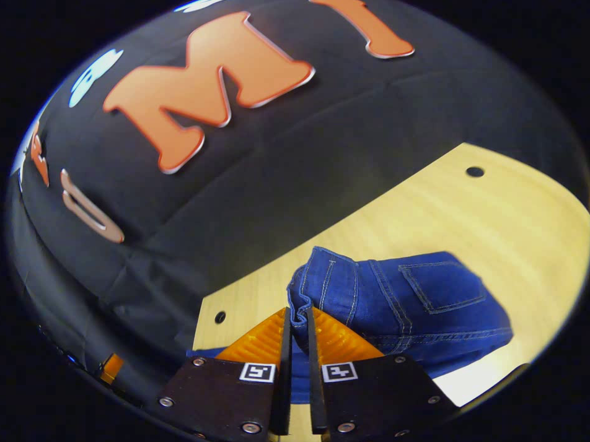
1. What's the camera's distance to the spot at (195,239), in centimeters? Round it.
~29 cm
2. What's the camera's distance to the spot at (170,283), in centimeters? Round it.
~31 cm
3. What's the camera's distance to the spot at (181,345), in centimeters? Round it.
~36 cm
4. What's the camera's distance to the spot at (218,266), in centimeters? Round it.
~33 cm
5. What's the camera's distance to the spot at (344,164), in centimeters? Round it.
~30 cm
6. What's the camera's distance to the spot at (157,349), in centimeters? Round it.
~33 cm
